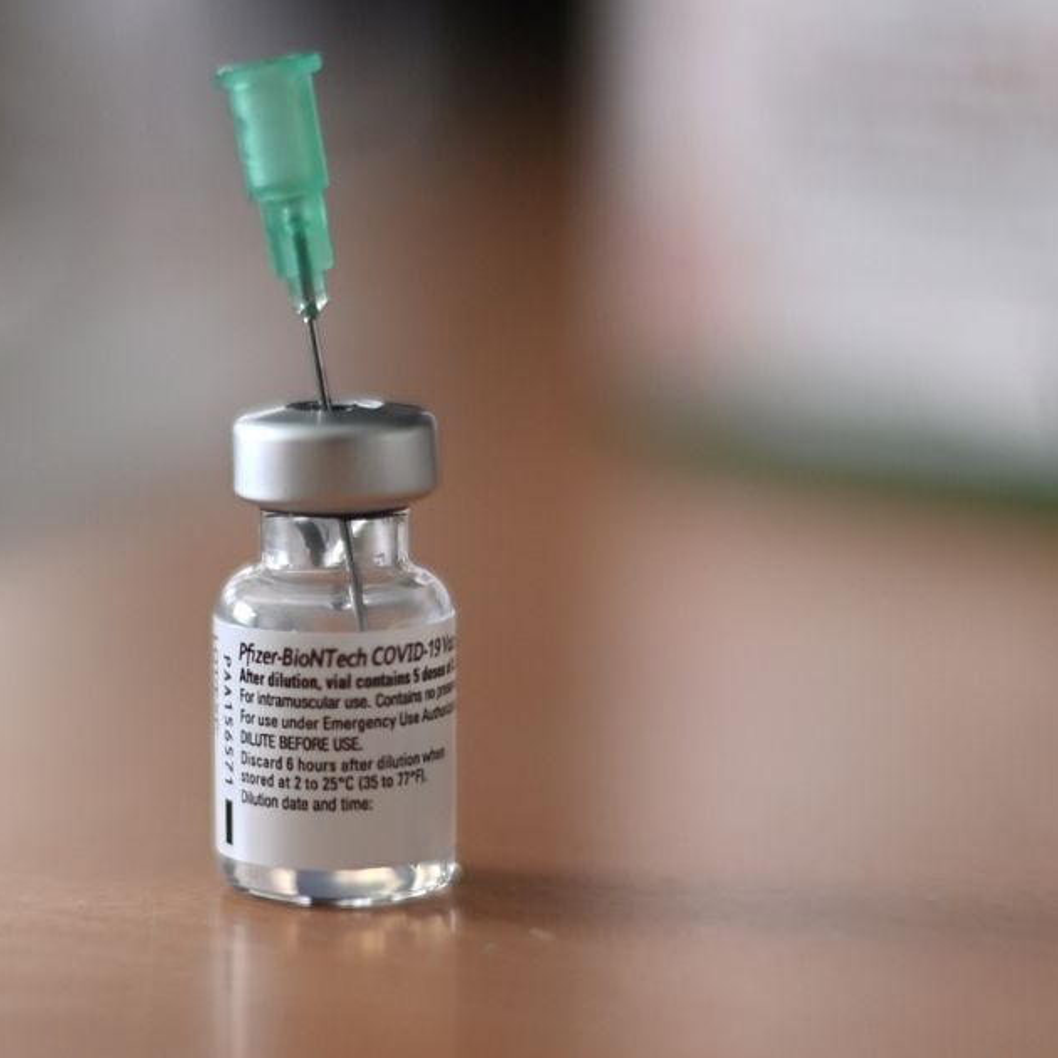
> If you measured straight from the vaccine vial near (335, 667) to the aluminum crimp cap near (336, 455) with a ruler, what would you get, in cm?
1.4 cm.
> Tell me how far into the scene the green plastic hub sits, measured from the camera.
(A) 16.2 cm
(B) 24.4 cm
B
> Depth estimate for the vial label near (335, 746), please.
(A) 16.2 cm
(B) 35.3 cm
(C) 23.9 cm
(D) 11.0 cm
C
